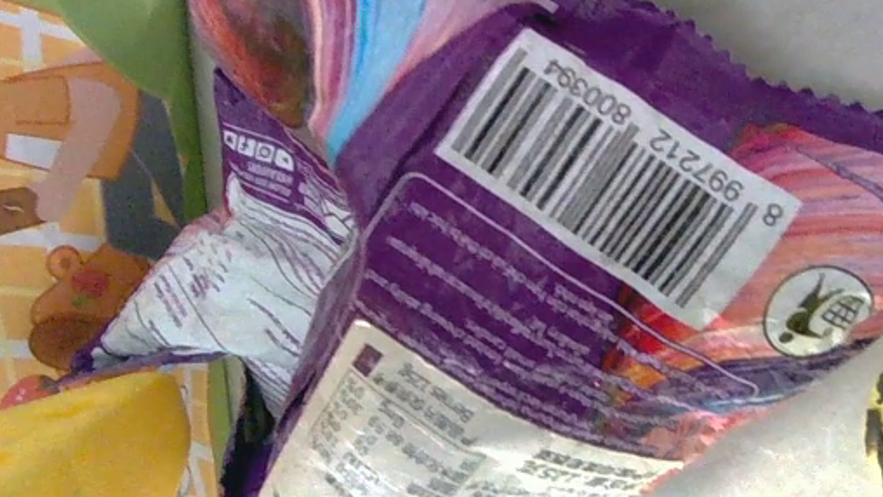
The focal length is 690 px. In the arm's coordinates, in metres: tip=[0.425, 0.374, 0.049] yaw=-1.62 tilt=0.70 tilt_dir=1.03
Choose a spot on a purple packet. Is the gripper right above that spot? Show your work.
Purple packet: at (628, 200)
Spot straight below the gripper: (526, 407)
Gap right in the image ≈ 0.017 m
Gap up in the image ≈ 0.032 m
Image right, in the arm's axes = (cos(yaw), sin(yaw)) = (cos(-1.62), sin(-1.62)) = (-0.049, -0.999)
Image up, in the arm's axes = (-sin(yaw), cos(yaw)) = (0.999, -0.049)
Move = gap right * image right + gap up * image up = 0.017 * (-0.049, -0.999) + 0.032 * (0.999, -0.049) = (0.031, -0.019) m
New position = tip + move = (0.425, 0.374) + (0.031, -0.019) = (0.456, 0.355) m
Distance to move = sqrt(0.031^2 + (-0.019)^2) = 0.036 m
Lined up (within 0.02 m)? 0.036 >= 0.02, so no
